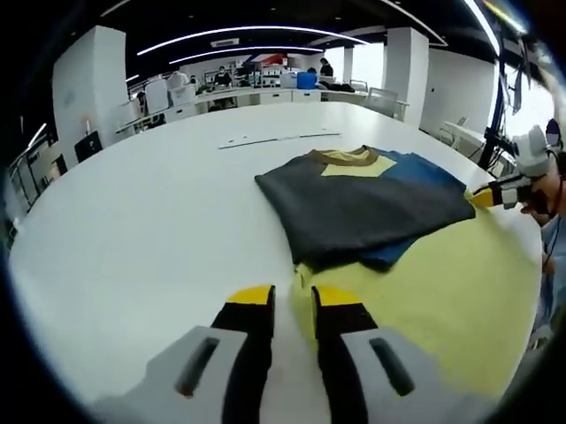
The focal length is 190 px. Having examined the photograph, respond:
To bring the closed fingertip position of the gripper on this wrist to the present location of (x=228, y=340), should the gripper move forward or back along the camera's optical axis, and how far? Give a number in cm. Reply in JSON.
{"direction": "back", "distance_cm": 6.8}

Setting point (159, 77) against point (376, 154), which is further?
point (159, 77)

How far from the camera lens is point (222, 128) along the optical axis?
1.636 feet

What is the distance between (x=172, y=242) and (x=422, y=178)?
36.6cm

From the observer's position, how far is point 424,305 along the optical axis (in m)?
0.109

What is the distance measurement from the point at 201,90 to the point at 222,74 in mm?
890

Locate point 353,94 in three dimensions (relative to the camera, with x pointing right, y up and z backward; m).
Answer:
(0.913, 1.687, -2.288)

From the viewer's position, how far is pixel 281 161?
301mm

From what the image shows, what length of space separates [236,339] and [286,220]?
0.129 metres

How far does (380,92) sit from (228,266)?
3.064 m

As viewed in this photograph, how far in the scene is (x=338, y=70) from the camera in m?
4.917

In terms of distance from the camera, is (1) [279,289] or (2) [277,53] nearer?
(1) [279,289]

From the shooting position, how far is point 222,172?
0.276 metres

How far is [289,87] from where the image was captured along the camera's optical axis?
2255mm

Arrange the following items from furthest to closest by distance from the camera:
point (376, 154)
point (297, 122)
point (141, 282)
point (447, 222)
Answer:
point (297, 122) > point (376, 154) > point (447, 222) > point (141, 282)

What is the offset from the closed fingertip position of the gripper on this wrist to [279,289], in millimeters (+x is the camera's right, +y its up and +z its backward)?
(-6, -10, -8)

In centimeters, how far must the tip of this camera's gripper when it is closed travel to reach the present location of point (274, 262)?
3.0

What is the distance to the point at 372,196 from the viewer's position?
21.4 centimetres

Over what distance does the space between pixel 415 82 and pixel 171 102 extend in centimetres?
447.5

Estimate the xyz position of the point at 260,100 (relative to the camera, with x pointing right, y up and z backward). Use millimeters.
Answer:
(-353, 1241, -1857)

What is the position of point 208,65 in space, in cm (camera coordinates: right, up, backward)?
(-263.4, 454.5, -419.1)

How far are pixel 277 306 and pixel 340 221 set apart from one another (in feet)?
0.330

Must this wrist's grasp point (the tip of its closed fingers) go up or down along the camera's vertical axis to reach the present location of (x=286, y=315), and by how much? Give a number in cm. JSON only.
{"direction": "down", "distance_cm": 2.4}

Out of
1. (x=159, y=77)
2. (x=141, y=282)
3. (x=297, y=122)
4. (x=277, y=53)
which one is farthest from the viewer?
(x=277, y=53)

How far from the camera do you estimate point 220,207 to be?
0.687ft

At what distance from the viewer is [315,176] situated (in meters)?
0.254

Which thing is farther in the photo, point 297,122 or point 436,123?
point 436,123
